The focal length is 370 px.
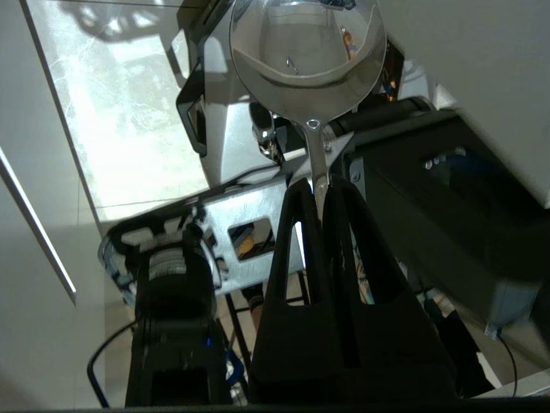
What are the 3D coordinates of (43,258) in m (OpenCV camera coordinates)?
(-0.358, 0.081, 0.583)

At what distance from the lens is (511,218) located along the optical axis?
0.324 metres

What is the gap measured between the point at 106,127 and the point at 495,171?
2.989 feet

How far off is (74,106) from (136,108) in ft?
0.459

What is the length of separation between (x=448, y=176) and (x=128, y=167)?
3.073 ft

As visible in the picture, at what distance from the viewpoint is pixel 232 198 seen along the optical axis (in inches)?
17.17

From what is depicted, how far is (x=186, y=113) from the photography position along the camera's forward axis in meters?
0.723

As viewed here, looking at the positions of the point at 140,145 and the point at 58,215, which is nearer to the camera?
the point at 58,215

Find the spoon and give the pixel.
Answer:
(307, 63)

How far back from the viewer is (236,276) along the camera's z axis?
50.2 cm

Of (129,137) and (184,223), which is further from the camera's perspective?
(129,137)

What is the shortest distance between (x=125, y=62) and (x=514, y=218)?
841mm

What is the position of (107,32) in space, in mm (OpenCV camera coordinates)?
(-355, -367, 799)

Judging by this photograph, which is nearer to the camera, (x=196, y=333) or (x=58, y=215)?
(x=196, y=333)

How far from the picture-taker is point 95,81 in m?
0.876

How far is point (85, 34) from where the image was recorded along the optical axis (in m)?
0.794

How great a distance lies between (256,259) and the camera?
0.493 meters

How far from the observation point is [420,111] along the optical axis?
504 millimetres
